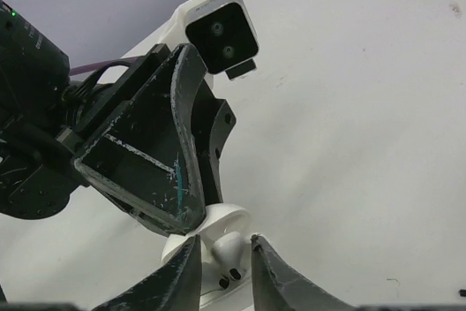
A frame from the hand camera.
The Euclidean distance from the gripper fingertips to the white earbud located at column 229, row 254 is 6 mm.
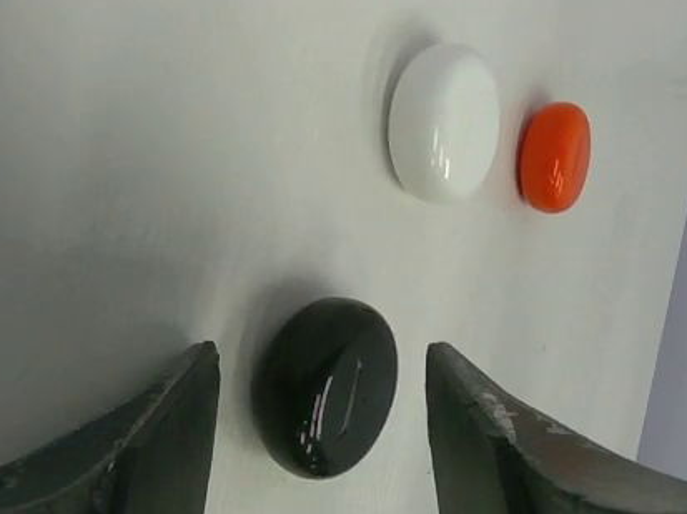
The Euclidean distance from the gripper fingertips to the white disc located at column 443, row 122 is 82 mm.
